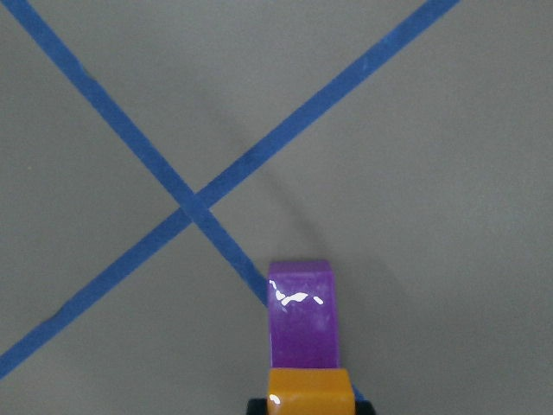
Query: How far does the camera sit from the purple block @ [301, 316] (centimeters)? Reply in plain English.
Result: Maybe 17.7 cm.
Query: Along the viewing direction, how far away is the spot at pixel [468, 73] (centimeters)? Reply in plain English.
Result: The depth is 19.1 cm.
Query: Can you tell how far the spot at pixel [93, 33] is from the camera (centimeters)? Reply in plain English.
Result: Looks like 19.3 cm.
